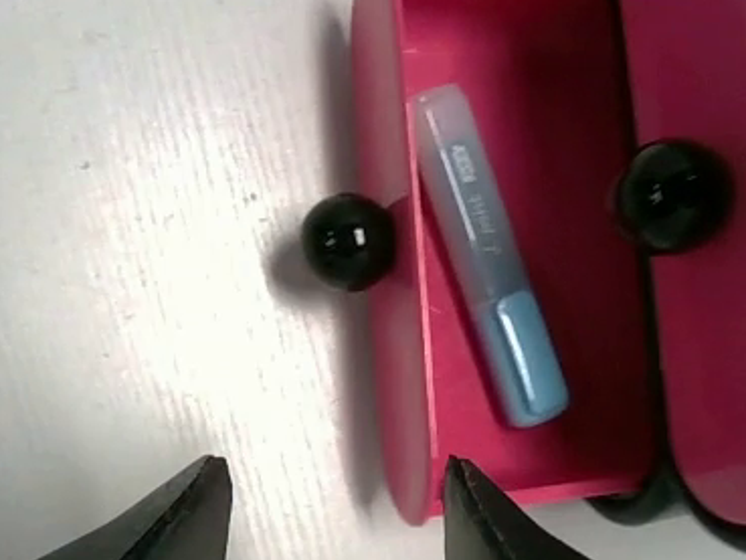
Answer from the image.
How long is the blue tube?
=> 117 millimetres
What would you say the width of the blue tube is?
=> 23 millimetres
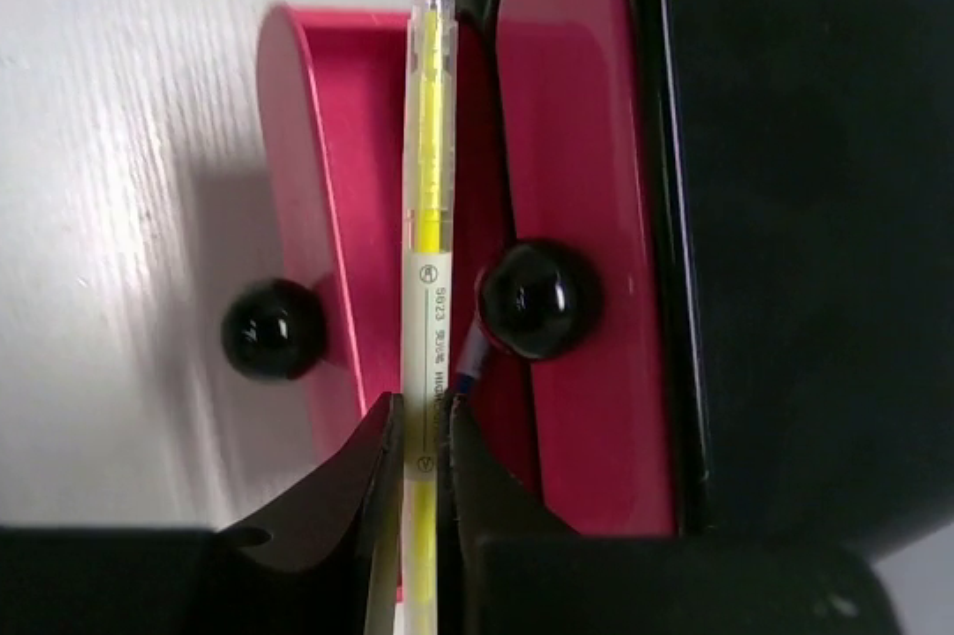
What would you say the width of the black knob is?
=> 29 millimetres
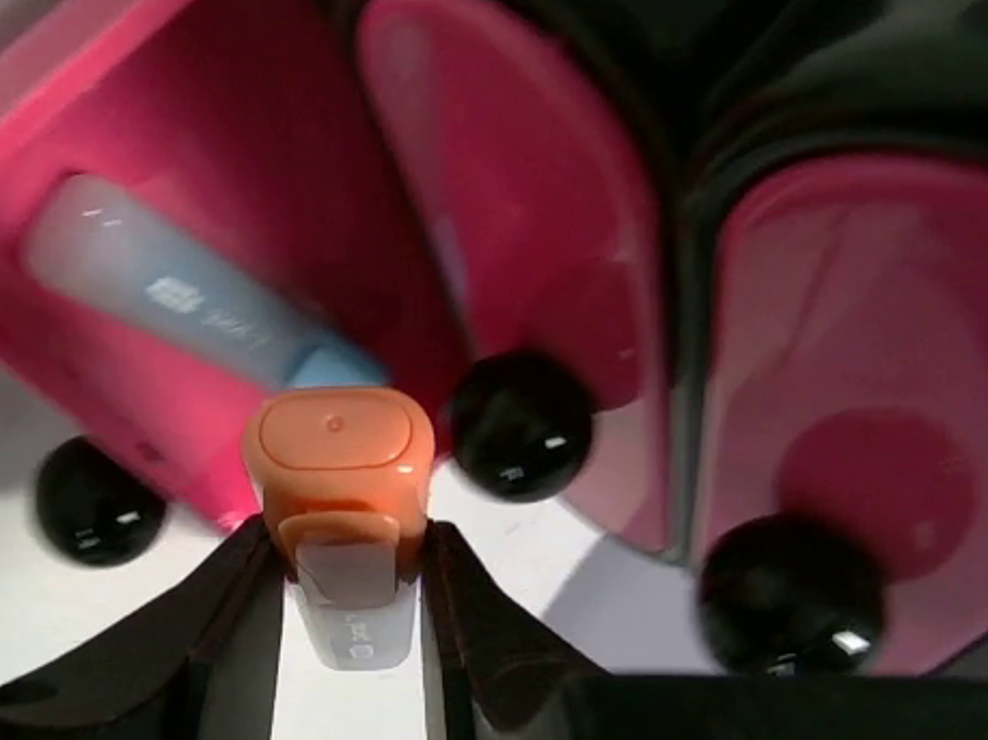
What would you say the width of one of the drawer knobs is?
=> 28 millimetres
